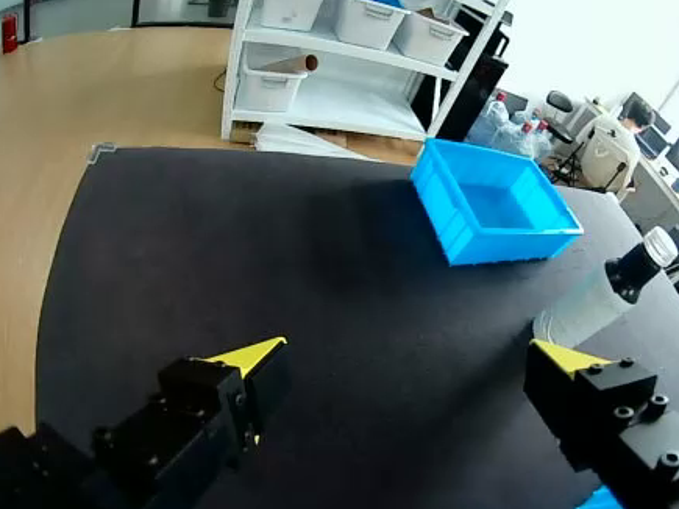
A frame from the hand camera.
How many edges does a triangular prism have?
A triangular prism has nine edges.

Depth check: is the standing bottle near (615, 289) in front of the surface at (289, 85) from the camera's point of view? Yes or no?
yes

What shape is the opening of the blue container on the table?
The blue container's opening is rectangular.

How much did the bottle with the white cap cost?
Can't tell from the photo.

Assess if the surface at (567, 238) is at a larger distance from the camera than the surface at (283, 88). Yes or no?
no

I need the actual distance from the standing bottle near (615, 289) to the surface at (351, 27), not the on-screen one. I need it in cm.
137.8 centimeters

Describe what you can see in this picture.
Two black gripper fingers with yellow tips reach over a dark table holding a blue bin and a white-capped bottle, with white shelves and a desk area in the background.

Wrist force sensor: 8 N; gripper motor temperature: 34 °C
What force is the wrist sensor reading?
The wrist force sensor reads 8 N.

